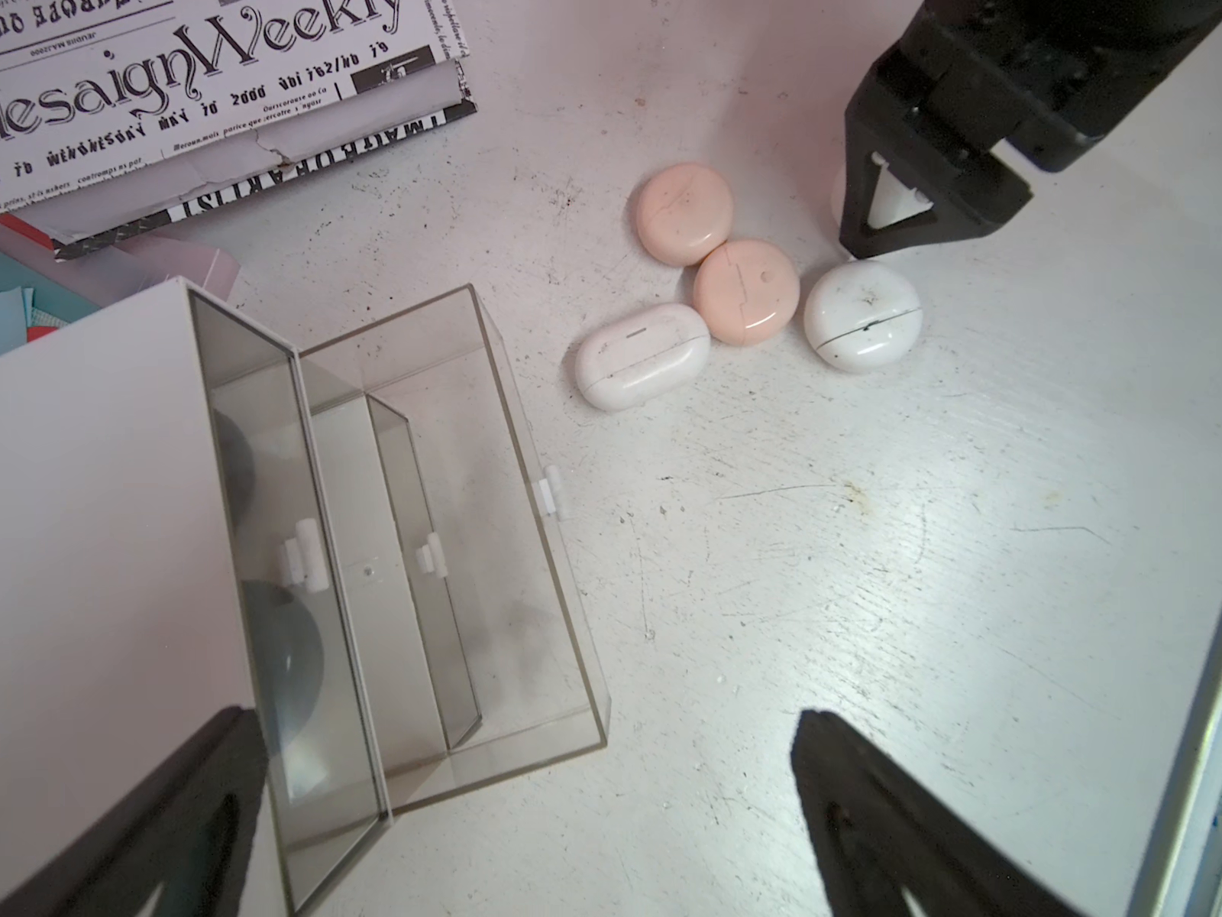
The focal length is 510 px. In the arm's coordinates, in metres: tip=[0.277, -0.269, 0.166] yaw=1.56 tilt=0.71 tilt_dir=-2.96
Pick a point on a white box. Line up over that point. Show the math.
White box: pixel (14, 557)
Where the gripper would land: (602, 639)
Error right in the picture ≈ -0.147 m
Error up in the picture ≈ 0.032 m
Picture right, in the arm's axes = (cos(yaw), sin(yaw)) = (cos(1.56), sin(1.56)) = (0.011, 1.000)
Picture up, in the arm's axes = (-sin(yaw), cos(yaw)) = (-1.000, 0.011)
Move = error right × picture right + error up × picture up = -0.147 × (0.011, 1.000) + 0.032 × (-1.000, 0.011) = (-0.034, -0.147) m
Goal = tip + move = (0.277, -0.269) + (-0.034, -0.147) = (0.243, -0.416) m
Length of the move = √((-0.034)² + (-0.147)²) = 0.151 m
Lined up to begin with (within 0.02 m)? 0.151 ≥ 0.02, so no
